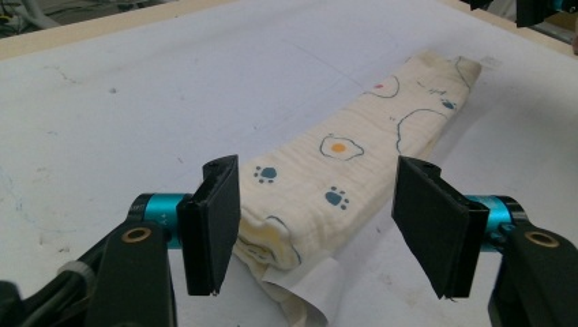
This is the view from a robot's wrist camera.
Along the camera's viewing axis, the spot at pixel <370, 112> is 25 cm out.
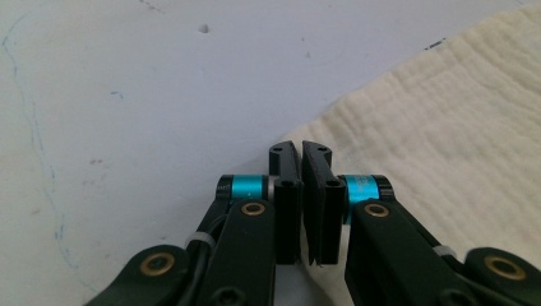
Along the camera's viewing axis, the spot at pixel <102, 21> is 15 cm out.
